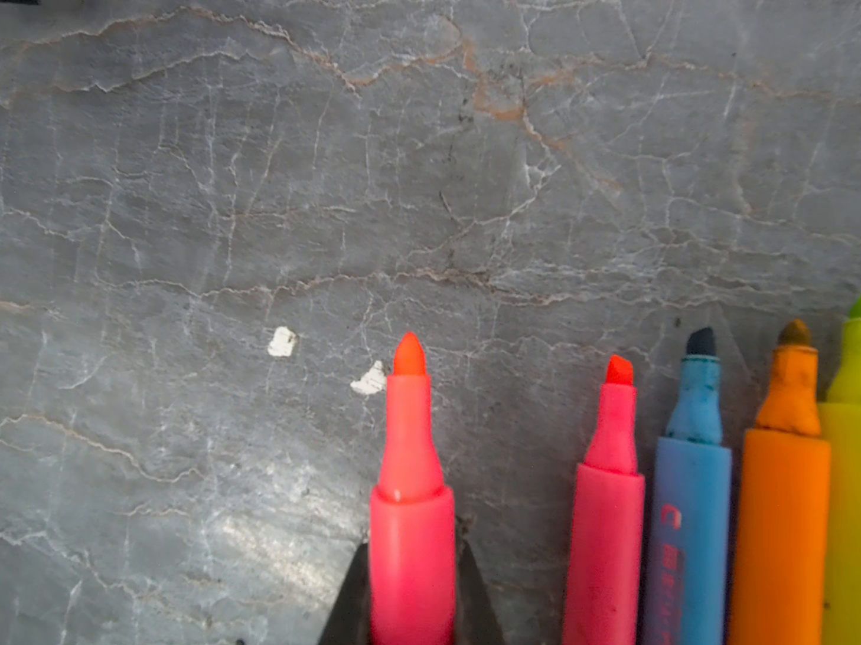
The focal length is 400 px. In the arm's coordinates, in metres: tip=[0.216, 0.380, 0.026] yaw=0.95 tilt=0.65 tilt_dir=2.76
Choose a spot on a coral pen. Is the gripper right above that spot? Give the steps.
Coral pen: pixel (599, 618)
Spot straight below the gripper: (406, 568)
Gap right in the picture ≈ 0.044 m
Gap up in the picture ≈ -0.009 m
Picture right, in the arm's axes = (cos(yaw), sin(yaw)) = (cos(0.95), sin(0.95)) = (0.582, 0.813)
Picture up, in the arm's axes = (-sin(yaw), cos(yaw)) = (-0.813, 0.582)
Move = gap right × picture right + gap up × picture up = 0.044 × (0.582, 0.813) + (-0.009) × (-0.813, 0.582) = (0.033, 0.031) m
Target = tip + move = (0.216, 0.380) + (0.033, 0.031) = (0.249, 0.411) m
Length of the move = √(0.033² + 0.031²) = 0.045 m
Lined up (within 0.02 m)? 0.045 ≥ 0.02, so no
